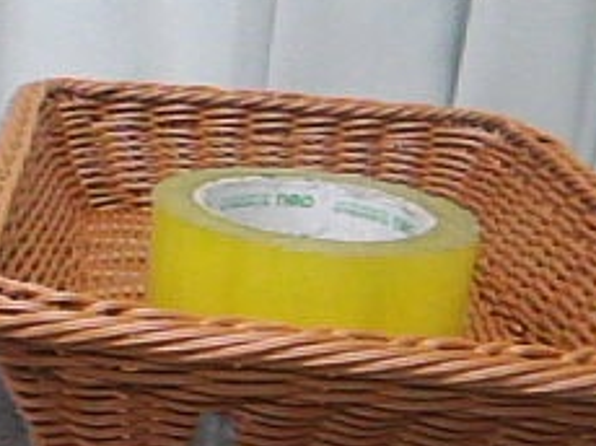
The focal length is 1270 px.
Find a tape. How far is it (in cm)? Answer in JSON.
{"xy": [268, 245], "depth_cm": 38.5}
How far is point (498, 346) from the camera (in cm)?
30.9
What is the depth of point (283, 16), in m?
0.758
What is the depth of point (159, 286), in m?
0.419
